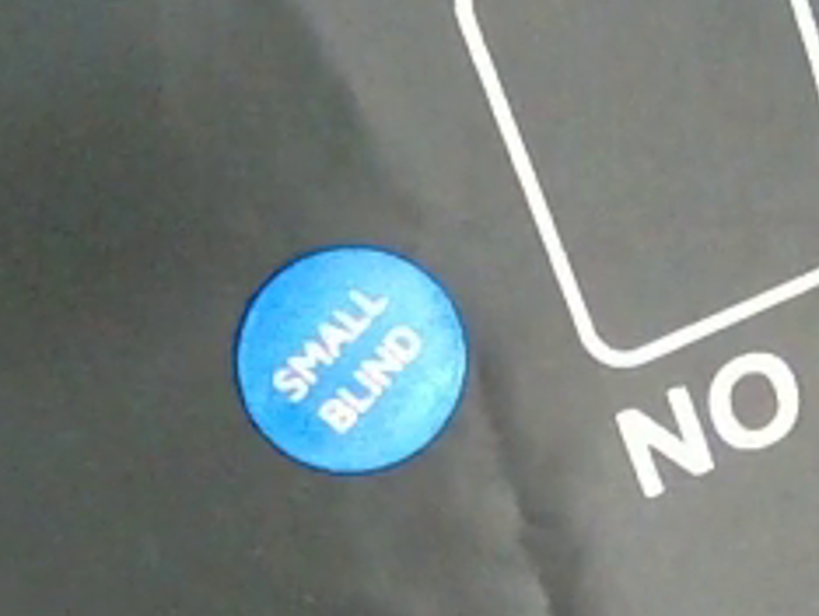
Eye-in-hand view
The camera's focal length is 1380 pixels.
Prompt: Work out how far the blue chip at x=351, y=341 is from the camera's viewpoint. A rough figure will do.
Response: Somewhere near 29 cm.

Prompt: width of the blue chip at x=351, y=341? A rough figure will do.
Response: The blue chip at x=351, y=341: about 5 cm.

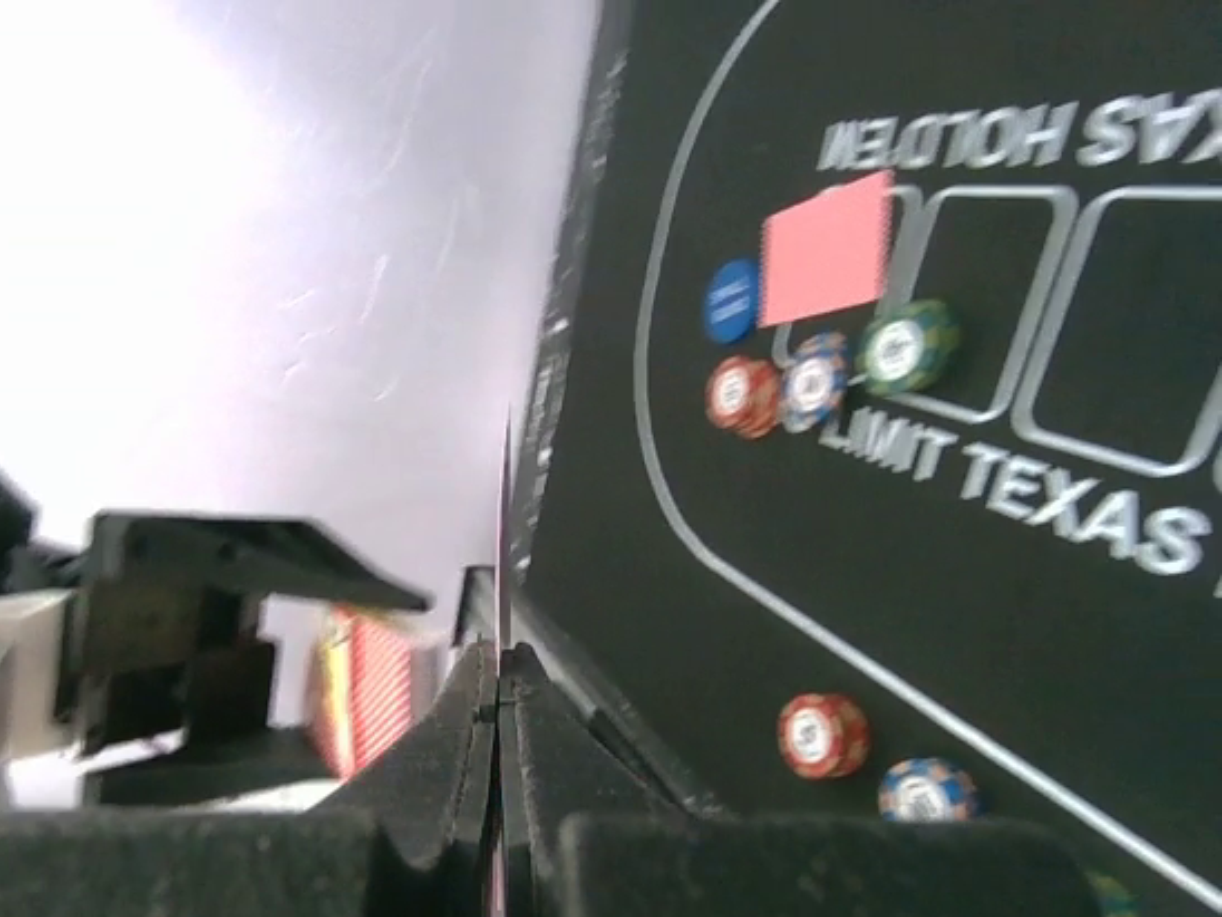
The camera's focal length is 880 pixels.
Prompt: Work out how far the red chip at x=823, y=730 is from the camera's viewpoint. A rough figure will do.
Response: Somewhere near 42 cm.

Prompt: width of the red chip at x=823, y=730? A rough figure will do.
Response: The red chip at x=823, y=730: about 4 cm.

